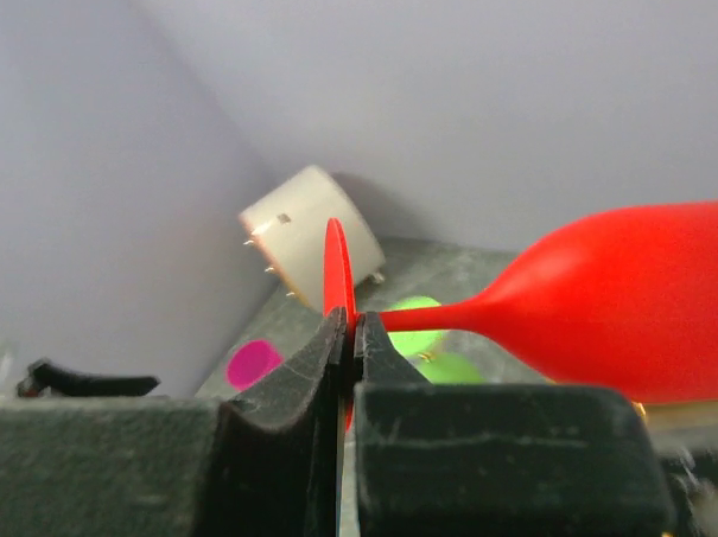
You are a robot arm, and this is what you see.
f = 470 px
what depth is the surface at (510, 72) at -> 56.8 centimeters
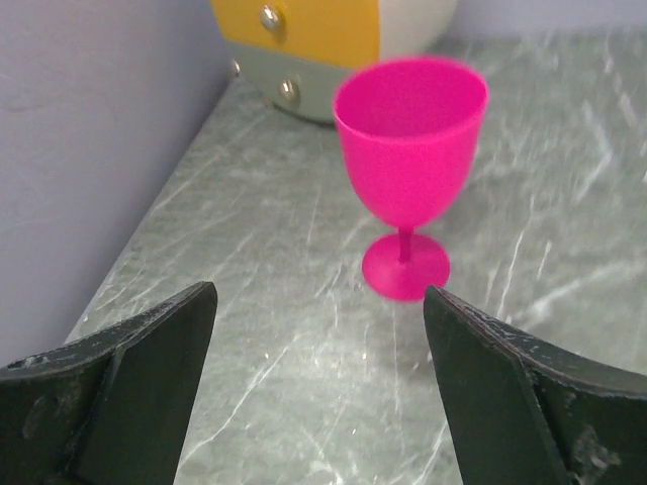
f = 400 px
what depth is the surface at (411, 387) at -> 28.2 centimeters
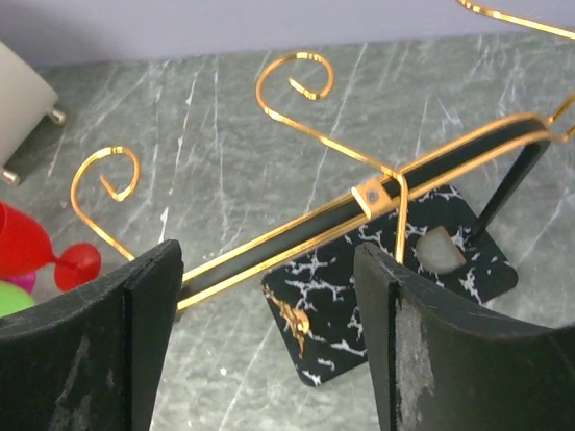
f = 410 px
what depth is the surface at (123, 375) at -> 9.8 centimeters
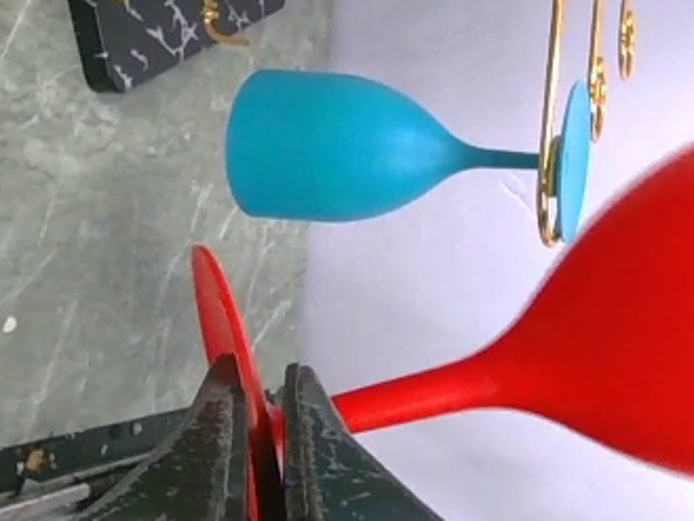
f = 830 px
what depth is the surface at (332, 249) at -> 89.4 centimeters
